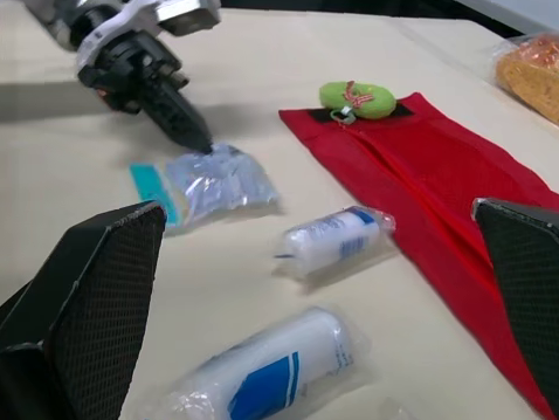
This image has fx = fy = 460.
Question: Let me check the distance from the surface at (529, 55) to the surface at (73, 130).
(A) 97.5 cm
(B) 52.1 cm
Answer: B

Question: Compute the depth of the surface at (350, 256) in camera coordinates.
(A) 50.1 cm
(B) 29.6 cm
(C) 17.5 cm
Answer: B

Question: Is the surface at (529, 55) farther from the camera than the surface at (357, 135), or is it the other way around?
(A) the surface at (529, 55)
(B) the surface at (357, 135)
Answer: A

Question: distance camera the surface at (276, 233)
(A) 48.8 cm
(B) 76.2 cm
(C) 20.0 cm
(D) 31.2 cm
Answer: D

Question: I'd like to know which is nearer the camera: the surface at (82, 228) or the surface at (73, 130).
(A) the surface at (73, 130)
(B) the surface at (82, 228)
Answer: B

